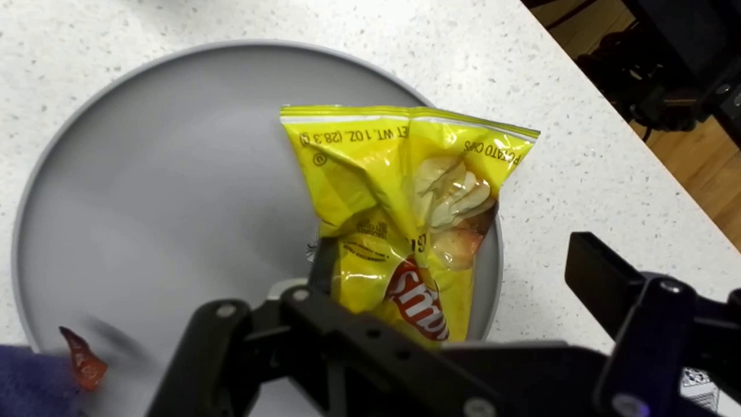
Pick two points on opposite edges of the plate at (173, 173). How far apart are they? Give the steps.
Actual span ≈ 22.8 cm
Edge pixels: (26, 333), (351, 57)
Span in the image = √((351 − 26)² + (333 − 57)²) = 426 px
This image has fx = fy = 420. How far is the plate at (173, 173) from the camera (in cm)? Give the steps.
Distance = focal length × actual span / span in the image = 420 × 22.8 / 426 = 22.5 cm
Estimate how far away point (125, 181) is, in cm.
22.3
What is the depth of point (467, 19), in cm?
23.0
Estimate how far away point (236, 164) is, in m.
0.230
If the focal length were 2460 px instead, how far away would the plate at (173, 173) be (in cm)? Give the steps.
Distance = focal length × actual span / span in the image = 2460 × 22.8 / 426 = 131.7 cm
